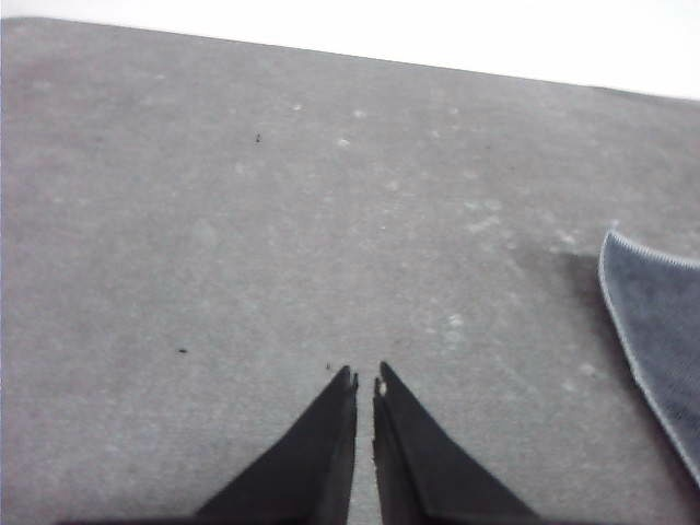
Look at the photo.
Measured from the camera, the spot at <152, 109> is 46.3 centimetres away.
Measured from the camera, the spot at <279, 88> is 55.5 centimetres away.
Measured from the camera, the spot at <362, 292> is 30.8 centimetres away.
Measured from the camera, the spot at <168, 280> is 29.1 centimetres away.
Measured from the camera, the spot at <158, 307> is 27.3 centimetres away.
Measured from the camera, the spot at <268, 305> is 28.7 centimetres away.
